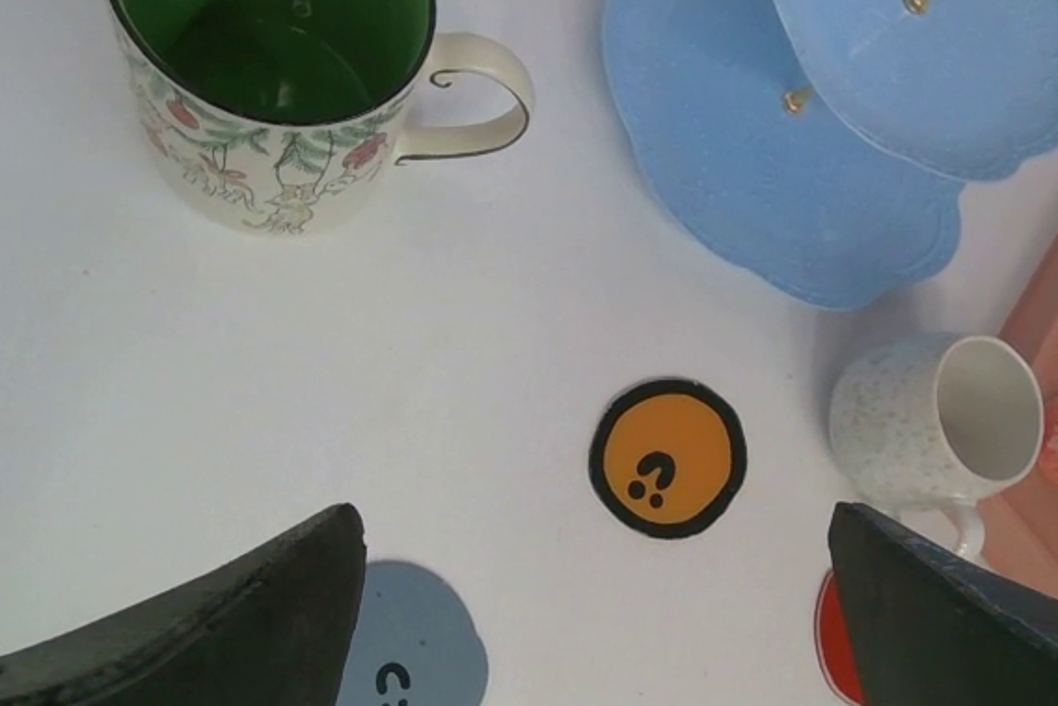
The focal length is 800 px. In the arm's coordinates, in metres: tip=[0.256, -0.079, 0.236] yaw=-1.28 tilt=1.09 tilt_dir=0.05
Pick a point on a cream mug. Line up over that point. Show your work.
Cream mug: at (949, 382)
Where the gripper would land: (393, 545)
Offset right in the picture ≈ 0.276 m
Offset up in the picture ≈ 0.083 m
Picture right, in the arm's axes = (cos(yaw), sin(yaw)) = (cos(-1.28), sin(-1.28)) = (0.287, -0.958)
Picture up, in the arm's axes = (-sin(yaw), cos(yaw)) = (0.958, 0.287)
Move = offset right × picture right + offset up × picture up = 0.276 × (0.287, -0.958) + 0.083 × (0.958, 0.287) = (0.159, -0.241) m
Target = tip + move = (0.256, -0.079) + (0.159, -0.241) = (0.415, -0.320) m
Distance to move = √(0.159² + (-0.241)²) = 0.289 m
Lined up before moving (within 0.02 m)? 0.289 ≥ 0.02, so no
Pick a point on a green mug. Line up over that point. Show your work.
Green mug: at (280, 62)
Where the gripper would land: (393, 545)
Offset right in the picture ≈ -0.059 m
Offset up in the picture ≈ 0.210 m
Picture right, in the arm's axes = (cos(yaw), sin(yaw)) = (cos(-1.28), sin(-1.28)) = (0.287, -0.958)
Picture up, in the arm's axes = (-sin(yaw), cos(yaw)) = (0.958, 0.287)
Move = offset right × picture right + offset up × picture up = -0.059 × (0.287, -0.958) + 0.210 × (0.958, 0.287) = (0.184, 0.117) m
Target = tip + move = (0.256, -0.079) + (0.184, 0.117) = (0.440, 0.038) m
Distance to move = √(0.184² + 0.117²) = 0.218 m
Lined up before moving (within 0.02 m)? 0.218 ≥ 0.02, so no
